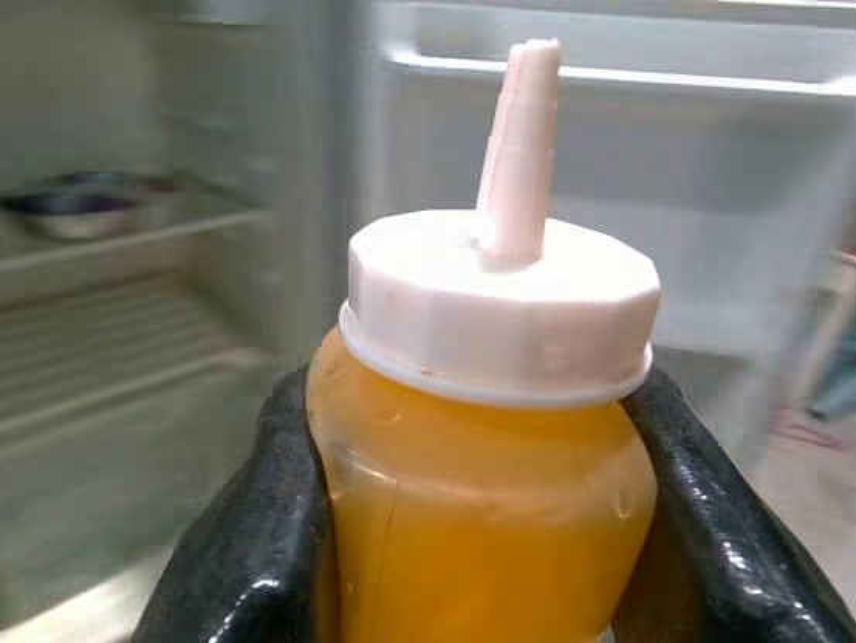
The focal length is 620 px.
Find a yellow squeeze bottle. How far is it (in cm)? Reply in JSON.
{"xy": [491, 481], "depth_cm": 5.9}
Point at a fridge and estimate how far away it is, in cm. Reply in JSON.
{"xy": [305, 89], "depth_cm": 55.6}
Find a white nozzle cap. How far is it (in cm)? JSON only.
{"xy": [499, 302], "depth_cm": 5.6}
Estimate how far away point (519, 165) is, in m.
0.062
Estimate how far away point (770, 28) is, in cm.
40.1
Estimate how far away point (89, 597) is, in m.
0.720
